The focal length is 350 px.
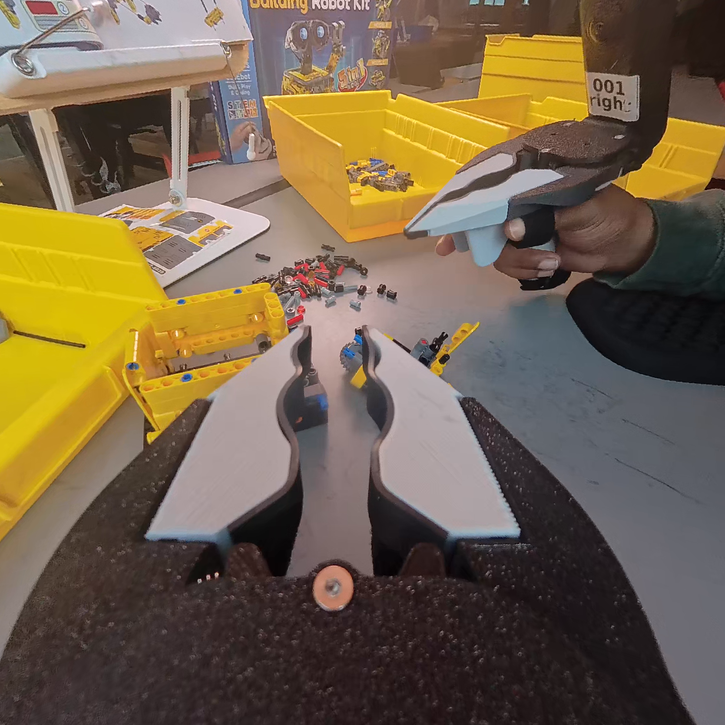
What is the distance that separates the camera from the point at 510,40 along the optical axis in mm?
627

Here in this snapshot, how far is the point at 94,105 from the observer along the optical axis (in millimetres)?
1625

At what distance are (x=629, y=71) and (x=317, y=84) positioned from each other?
53.2 centimetres

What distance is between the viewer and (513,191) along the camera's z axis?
0.234 meters

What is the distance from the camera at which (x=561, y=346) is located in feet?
0.983

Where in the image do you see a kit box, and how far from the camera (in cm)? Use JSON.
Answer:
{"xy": [314, 62], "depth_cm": 57.2}

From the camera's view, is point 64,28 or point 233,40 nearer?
point 64,28

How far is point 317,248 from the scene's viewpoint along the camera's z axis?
402 millimetres

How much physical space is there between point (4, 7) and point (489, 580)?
0.360 m

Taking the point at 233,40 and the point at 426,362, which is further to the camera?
the point at 233,40

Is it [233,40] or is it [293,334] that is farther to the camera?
[233,40]

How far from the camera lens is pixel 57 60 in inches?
8.39

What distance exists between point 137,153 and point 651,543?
295.1 centimetres

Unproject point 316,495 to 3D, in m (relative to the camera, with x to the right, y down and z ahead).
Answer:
(-0.027, 0.075, 0.194)

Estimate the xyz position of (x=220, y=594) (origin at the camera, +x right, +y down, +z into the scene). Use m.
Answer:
(-0.021, 0.034, 0.050)

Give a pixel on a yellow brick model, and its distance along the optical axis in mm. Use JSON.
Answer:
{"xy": [206, 337], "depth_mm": 216}

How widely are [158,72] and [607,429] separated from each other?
0.431m

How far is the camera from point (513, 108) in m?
0.585

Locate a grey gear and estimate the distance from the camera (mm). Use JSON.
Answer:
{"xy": [350, 355], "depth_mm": 247}

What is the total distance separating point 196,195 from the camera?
0.501 meters
